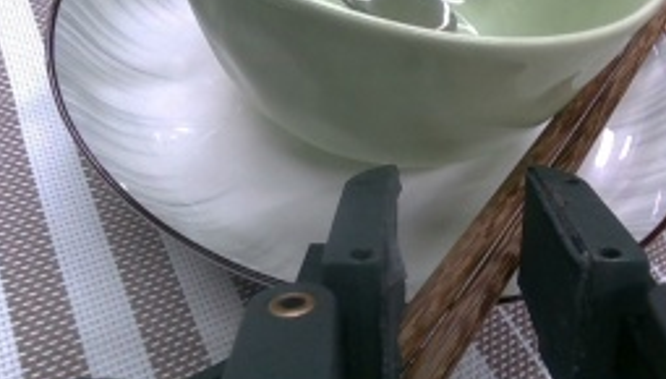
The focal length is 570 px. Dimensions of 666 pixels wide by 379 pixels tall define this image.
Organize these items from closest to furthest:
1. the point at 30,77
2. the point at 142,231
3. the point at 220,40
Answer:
the point at 220,40 < the point at 142,231 < the point at 30,77

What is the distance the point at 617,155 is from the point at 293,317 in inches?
5.19

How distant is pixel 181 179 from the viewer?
15.0 centimetres

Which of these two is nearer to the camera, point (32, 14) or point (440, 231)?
point (440, 231)

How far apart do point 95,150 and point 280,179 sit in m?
0.048

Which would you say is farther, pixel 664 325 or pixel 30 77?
pixel 30 77

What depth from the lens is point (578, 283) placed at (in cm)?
7.0

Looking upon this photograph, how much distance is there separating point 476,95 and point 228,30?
51 millimetres

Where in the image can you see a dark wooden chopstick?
(505, 215)

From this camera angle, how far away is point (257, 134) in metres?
0.166

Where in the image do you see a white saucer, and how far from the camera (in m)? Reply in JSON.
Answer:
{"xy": [129, 139], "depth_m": 0.148}

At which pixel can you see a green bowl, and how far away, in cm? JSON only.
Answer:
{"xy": [406, 77], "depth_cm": 10.2}

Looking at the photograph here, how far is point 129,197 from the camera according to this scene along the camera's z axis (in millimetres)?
119

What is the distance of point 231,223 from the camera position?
14.2cm

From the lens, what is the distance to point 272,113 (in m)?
0.137

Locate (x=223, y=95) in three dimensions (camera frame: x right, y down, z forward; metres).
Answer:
(-0.032, -0.028, 0.174)

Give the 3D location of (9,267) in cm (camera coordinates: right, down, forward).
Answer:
(-7.4, 1.8, 14.2)

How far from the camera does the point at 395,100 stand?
10.9 cm

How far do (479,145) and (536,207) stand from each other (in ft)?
0.114

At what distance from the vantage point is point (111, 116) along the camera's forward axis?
0.148m
